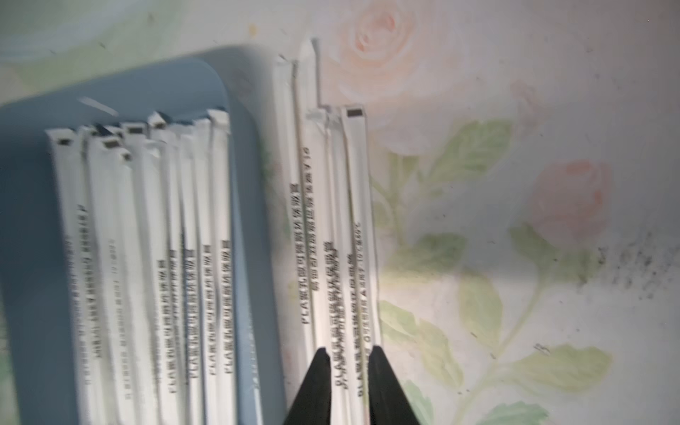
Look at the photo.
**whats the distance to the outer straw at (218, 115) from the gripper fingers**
0.165 meters

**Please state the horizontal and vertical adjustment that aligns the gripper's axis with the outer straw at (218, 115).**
left by 0.089 meters and up by 0.073 meters

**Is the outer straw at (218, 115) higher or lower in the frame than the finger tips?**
higher

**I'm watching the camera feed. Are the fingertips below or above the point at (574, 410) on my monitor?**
above

